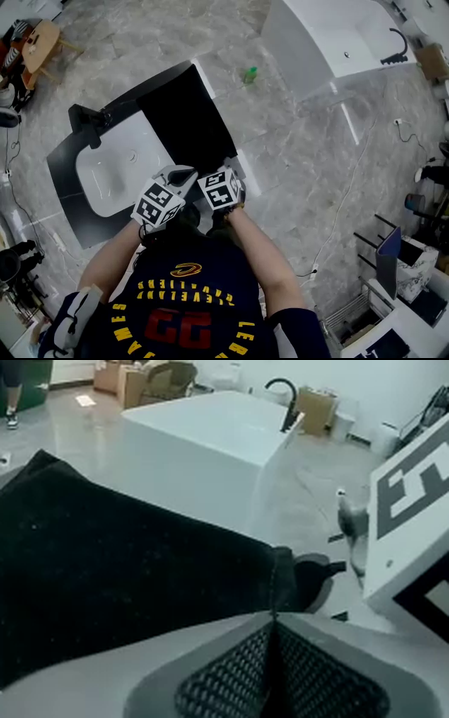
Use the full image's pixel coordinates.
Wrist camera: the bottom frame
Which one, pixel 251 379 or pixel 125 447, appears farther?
pixel 251 379

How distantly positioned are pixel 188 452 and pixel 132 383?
235.7 cm

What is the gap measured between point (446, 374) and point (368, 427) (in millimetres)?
1832

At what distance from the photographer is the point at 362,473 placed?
2.878 metres

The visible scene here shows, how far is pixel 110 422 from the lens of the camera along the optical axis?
2.557 m

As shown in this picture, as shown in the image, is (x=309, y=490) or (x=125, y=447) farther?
(x=309, y=490)

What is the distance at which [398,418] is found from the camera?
12.214 feet

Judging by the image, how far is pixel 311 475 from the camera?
8.202 feet

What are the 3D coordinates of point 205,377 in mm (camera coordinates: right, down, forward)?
(-480, -3198, 4578)

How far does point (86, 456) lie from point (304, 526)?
1.783 m

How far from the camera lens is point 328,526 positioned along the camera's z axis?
183.6 cm

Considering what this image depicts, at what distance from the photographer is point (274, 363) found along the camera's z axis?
400.4 centimetres

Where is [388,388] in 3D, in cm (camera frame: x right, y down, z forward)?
(289.1, -266.5, 349.0)

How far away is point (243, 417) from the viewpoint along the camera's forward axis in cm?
151.0

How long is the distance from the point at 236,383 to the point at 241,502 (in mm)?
3948

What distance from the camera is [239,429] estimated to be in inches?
51.56

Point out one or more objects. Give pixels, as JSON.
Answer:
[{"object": "bag", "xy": [70, 563]}]

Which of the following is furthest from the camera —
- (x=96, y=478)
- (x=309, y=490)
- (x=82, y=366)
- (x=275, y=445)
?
(x=82, y=366)
